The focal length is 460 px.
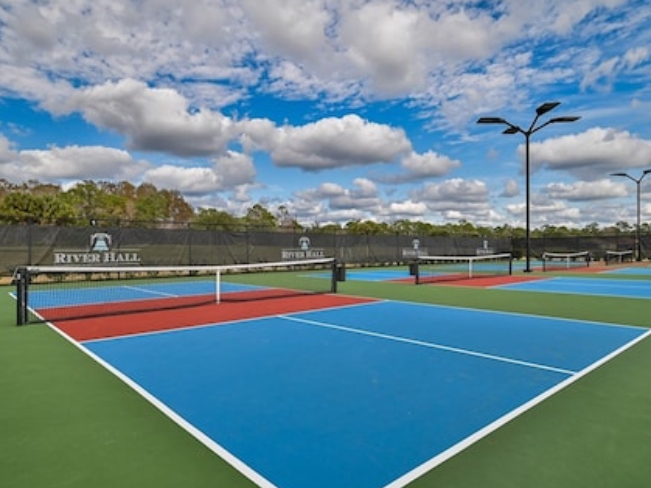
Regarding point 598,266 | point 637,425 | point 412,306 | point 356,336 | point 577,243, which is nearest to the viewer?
point 637,425

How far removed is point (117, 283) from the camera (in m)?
17.6

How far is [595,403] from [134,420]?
3.98m

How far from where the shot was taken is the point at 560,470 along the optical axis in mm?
2905

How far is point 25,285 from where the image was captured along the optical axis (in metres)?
8.43

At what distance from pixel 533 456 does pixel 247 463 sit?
6.26ft

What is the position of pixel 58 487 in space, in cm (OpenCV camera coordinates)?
(-159, 145, 269)

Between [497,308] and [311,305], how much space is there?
4.12m

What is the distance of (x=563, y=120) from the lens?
18.1 m

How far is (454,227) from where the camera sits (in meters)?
76.0

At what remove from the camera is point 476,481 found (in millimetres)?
2767

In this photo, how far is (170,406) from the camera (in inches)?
157

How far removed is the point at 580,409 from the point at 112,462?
3711mm

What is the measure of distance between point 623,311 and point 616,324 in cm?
185

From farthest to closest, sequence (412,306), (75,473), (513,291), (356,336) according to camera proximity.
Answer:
(513,291) > (412,306) > (356,336) > (75,473)

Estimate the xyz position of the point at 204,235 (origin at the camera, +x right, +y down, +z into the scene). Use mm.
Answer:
(-5890, -380, 22347)

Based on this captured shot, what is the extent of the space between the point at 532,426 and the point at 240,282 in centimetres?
1546

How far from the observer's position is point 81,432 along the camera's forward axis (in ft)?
11.5

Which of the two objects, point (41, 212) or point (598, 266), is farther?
point (41, 212)

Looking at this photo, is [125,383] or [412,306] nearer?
[125,383]

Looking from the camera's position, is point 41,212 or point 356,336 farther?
point 41,212

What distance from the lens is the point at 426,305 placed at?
10.6 m

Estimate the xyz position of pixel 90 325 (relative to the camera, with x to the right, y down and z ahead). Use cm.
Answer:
(-418, 147, 814)
